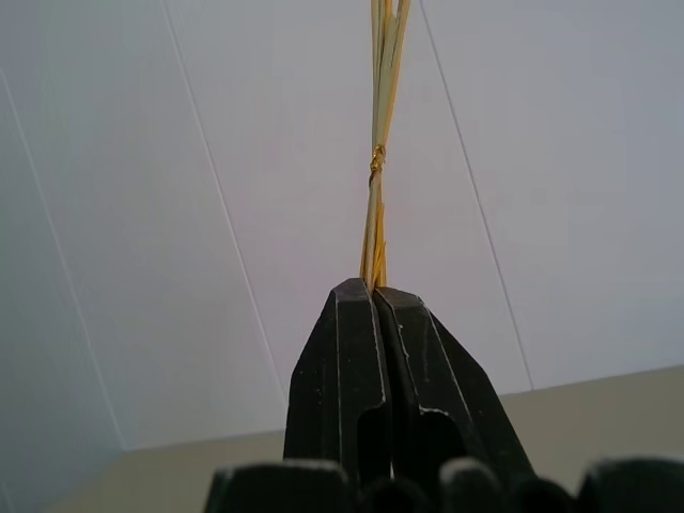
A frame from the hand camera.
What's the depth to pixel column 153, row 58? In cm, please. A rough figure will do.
72 centimetres.
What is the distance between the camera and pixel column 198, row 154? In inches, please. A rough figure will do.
Around 29 inches.
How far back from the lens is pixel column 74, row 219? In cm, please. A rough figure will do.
Pixel column 74, row 219 sits about 83 centimetres away.
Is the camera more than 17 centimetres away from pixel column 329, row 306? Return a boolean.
False
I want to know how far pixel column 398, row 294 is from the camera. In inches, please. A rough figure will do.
That's 3 inches.
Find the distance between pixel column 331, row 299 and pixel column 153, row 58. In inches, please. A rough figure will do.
Around 31 inches.
